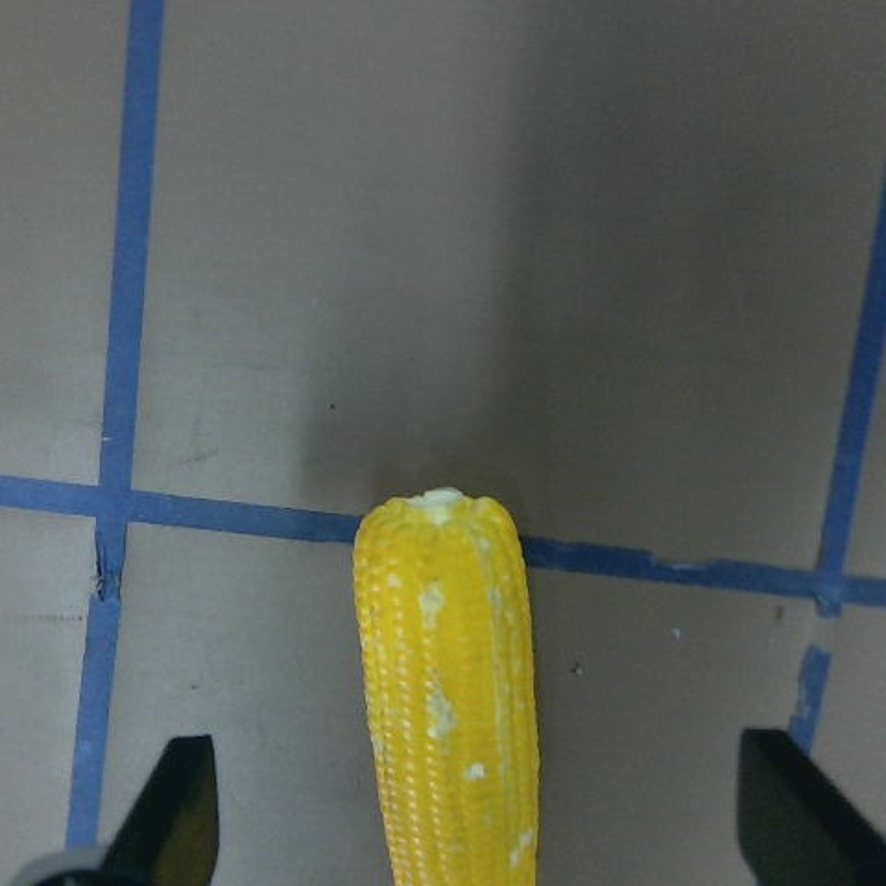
> You're looking through the wrist camera. How would you move to aim straight at the corn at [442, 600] in inches?
0.1 in left, 0.3 in up
> What is the remaining forward travel for the fingers to reach the corn in inches?
approximately 2.9 in
